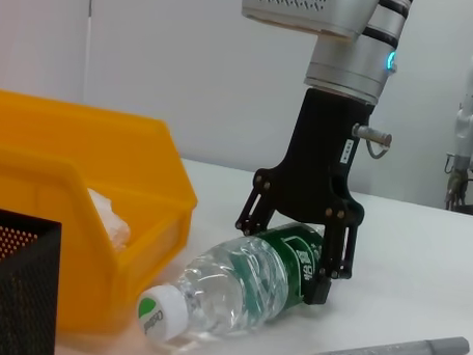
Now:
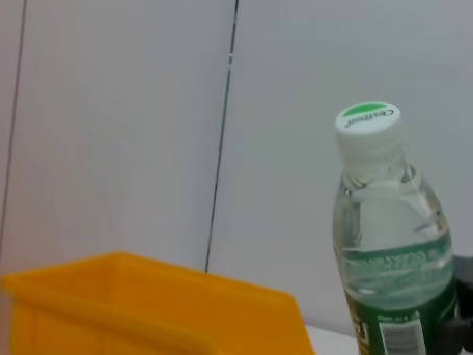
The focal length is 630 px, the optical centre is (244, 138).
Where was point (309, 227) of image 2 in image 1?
[189, 61]
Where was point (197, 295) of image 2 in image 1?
[63, 125]
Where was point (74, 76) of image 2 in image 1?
out of view
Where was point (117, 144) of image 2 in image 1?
out of view
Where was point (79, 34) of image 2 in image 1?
out of view
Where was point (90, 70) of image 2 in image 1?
out of view
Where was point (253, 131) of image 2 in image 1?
out of view
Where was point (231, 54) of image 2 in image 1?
out of view
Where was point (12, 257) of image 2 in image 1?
out of view
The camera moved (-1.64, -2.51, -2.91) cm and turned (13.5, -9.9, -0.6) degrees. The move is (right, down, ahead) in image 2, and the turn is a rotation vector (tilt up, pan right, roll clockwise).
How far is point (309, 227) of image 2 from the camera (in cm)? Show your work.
Match in image 1: (189, 61)
Lens distortion: small
Without the rotation = (189, 61) rotated by (-13.5, 9.9, 0.6) degrees = (299, 211)
Disparity in y = 211 − 227 = -16 px
Pixels from centre = 211 − 138 = 73 px
Depth = (focal length × move down − pixels from centre × move ahead) / disparity = (630 × (-2.51) − 73 × (-2.91)) / (-16) = (-1581.3 − (-212.43)) / (-16) = -1368.87 / (-16) = 85.6 cm
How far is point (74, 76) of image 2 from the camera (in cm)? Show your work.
Match in image 1: out of view, so can't triangulate
Estimated depth ≈ 59.7 cm
